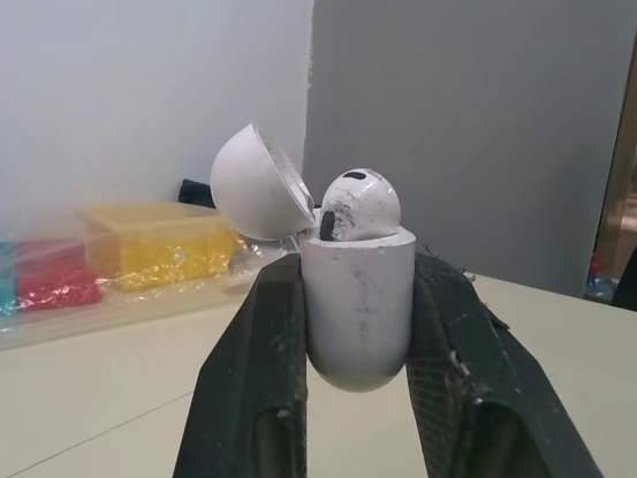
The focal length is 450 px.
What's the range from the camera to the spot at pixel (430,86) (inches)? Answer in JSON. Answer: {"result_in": 31.5}
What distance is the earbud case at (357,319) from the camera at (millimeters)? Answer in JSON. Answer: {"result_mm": 76}
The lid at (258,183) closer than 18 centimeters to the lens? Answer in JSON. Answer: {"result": true}
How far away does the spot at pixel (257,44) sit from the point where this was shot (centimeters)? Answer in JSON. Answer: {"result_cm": 81.7}
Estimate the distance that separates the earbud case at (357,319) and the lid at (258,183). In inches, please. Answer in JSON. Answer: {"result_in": 1.2}
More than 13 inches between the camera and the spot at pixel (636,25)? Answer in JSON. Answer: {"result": true}
